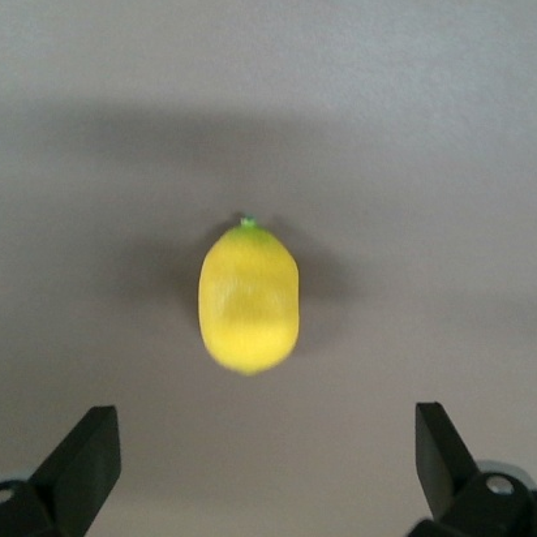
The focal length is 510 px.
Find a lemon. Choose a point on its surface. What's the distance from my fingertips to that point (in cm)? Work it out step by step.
Where the fingertips would meet: pixel (268, 409), depth ≈ 16.4 cm
Lemon: pixel (248, 301), depth ≈ 27.0 cm
Forward = object depth - fingertip depth = 27.0 - 16.4 = 10.6 cm
Right of the fingertips ≈ -1.8 cm
Down from the fingertips ≈ -1.9 cm
Straight-line distance = √(forward² + right² + down²) = √(10.6² + (-1.8)² + (-1.9)²) = 10.9 cm
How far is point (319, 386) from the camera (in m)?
0.346
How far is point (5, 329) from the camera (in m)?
0.341
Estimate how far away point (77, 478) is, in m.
0.121
